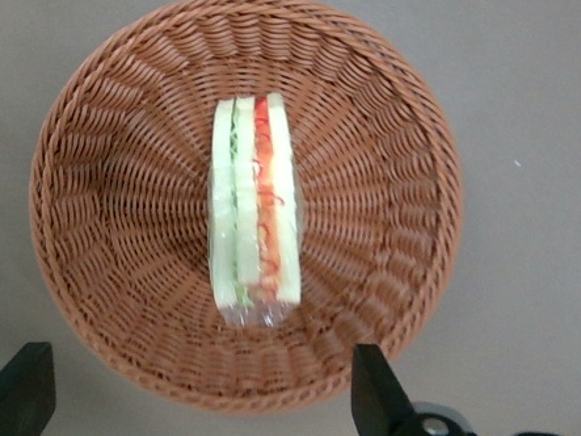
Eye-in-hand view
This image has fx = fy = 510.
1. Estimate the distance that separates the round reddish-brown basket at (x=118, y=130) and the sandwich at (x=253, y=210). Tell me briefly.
~13.7 cm
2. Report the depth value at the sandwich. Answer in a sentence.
It's about 30.2 cm away.
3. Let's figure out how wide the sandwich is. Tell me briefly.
Around 5.6 cm, I'd say.
